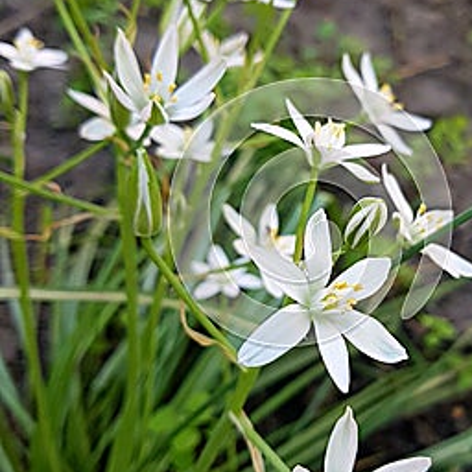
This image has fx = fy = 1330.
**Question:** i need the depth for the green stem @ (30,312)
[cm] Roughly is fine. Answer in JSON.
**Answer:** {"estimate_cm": 38}

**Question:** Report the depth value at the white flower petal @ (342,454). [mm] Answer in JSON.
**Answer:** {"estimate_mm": 281}

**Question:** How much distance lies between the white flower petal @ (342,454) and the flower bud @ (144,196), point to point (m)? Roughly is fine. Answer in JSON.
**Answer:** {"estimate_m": 0.07}

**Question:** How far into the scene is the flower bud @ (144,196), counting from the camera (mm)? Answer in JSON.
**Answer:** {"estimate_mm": 296}

